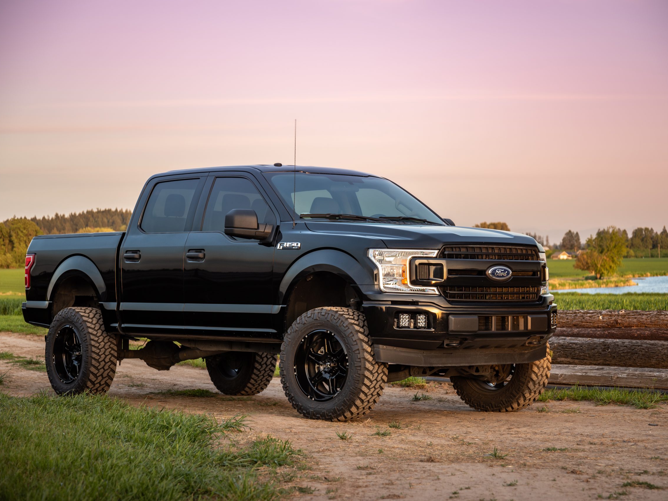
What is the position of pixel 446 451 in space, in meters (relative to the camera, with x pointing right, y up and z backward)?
(0.80, -1.43, -5.66)

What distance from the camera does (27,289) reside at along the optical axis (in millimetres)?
9738

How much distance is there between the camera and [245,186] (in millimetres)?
7931

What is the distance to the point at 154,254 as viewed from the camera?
825cm

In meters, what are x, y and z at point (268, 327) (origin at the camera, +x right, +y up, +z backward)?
(-0.60, -0.71, -7.37)

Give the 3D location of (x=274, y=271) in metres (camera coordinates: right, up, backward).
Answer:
(-0.54, -0.19, -7.26)

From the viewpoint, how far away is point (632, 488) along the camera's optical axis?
4.52m

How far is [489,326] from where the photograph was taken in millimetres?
6638

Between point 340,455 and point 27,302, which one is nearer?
point 340,455

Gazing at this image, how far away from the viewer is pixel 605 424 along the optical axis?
699 cm

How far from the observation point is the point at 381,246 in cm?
657

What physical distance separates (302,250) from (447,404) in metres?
2.96

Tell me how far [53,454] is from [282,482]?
131 cm

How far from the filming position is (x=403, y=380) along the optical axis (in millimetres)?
11211

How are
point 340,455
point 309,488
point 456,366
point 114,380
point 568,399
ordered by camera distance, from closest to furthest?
point 309,488, point 340,455, point 456,366, point 568,399, point 114,380

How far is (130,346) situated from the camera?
60.2ft

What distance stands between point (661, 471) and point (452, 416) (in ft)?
9.51

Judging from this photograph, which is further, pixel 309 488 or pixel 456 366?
pixel 456 366

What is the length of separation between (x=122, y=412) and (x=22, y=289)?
141 ft

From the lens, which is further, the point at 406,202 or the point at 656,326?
the point at 656,326

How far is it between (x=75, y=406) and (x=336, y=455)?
2725 mm

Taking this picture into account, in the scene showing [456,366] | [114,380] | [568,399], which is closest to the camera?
[456,366]

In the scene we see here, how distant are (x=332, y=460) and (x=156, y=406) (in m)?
3.44
